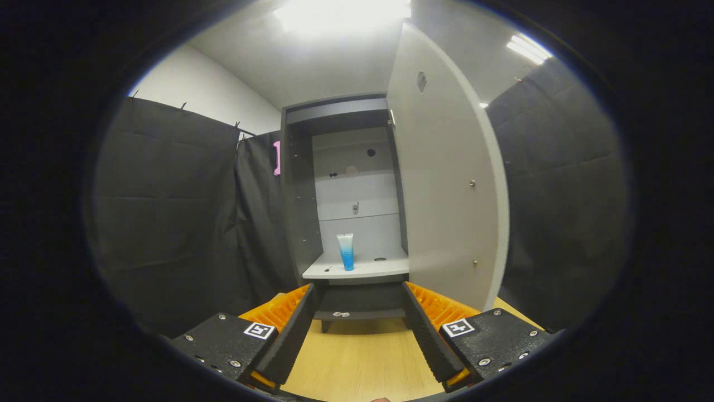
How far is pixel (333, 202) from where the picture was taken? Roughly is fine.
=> 78cm
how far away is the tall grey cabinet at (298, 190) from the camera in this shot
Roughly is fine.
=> 59cm
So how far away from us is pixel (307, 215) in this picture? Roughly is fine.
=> 64cm
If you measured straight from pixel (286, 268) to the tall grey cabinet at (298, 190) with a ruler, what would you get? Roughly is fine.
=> 70cm
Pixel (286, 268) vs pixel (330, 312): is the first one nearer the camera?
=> No
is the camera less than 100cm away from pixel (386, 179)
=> Yes
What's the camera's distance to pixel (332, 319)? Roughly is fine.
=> 50cm
